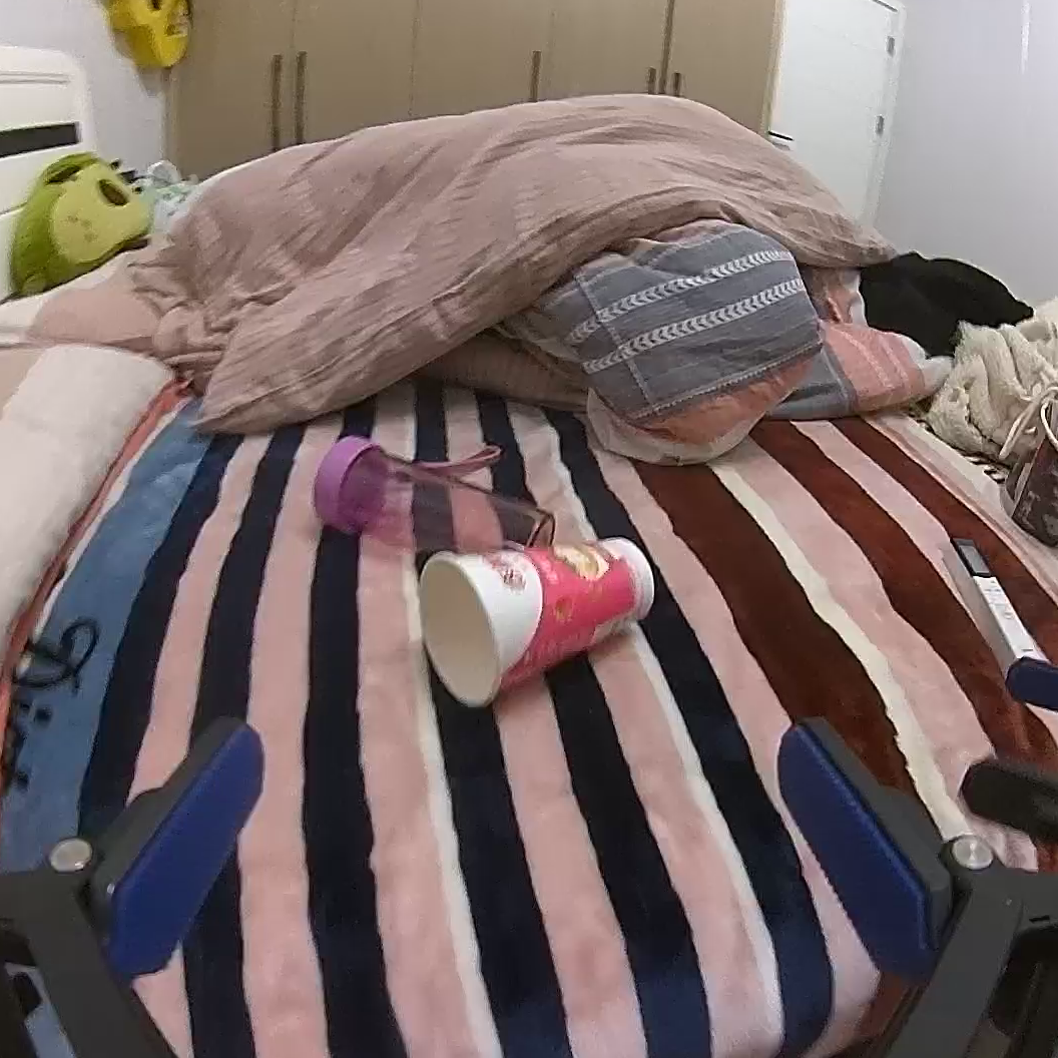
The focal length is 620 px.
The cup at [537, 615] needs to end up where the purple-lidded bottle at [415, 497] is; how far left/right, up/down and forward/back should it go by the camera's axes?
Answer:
82 millimeters to the left / 68 millimeters up / 116 millimeters forward
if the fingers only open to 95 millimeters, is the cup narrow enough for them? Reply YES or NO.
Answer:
YES
